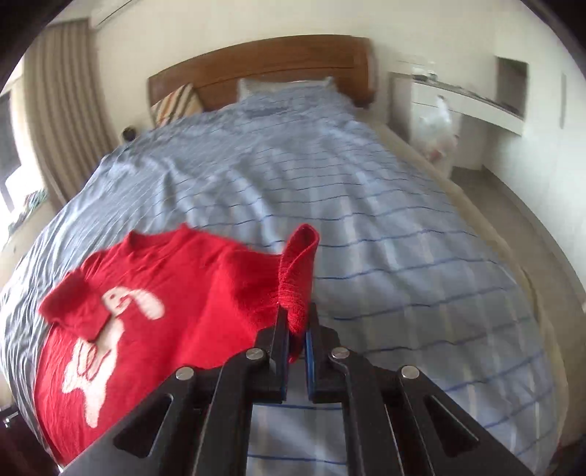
In this image, the depth of point [262, 386] is roughly 6.3 cm.
The distance between the lens and point [284, 93] is 113.1 cm.
Between point [242, 62] and point [455, 349], the lens is nearest to point [455, 349].
The estimated distance from point [455, 349] to point [242, 62] is 183.5 cm.
Checking point [474, 285] against point [397, 89], the one with less depth is point [474, 285].
The range from the camera to point [308, 426] is 14.1 cm.
